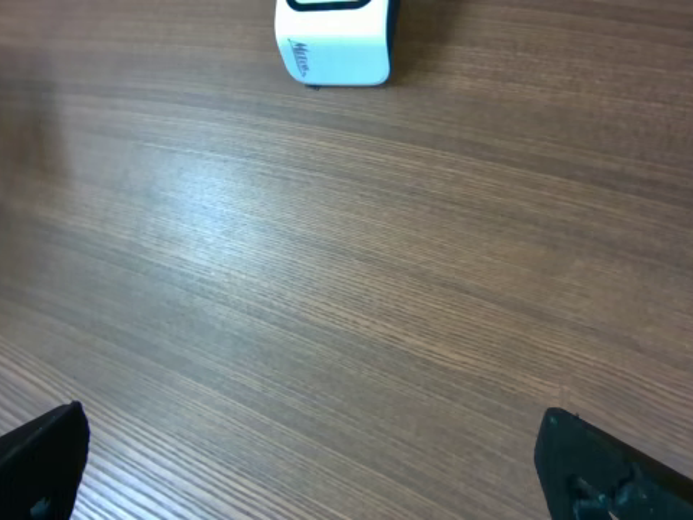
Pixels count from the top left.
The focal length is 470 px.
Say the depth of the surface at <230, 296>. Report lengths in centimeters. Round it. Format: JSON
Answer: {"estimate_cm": 38}
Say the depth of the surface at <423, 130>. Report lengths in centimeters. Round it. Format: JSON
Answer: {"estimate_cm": 38}
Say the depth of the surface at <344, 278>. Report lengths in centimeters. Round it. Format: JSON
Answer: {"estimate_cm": 36}
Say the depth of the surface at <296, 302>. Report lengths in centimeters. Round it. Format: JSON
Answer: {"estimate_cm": 36}
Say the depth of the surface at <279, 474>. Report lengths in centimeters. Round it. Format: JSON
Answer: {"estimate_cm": 33}
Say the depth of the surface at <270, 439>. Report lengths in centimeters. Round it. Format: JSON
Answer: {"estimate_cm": 34}
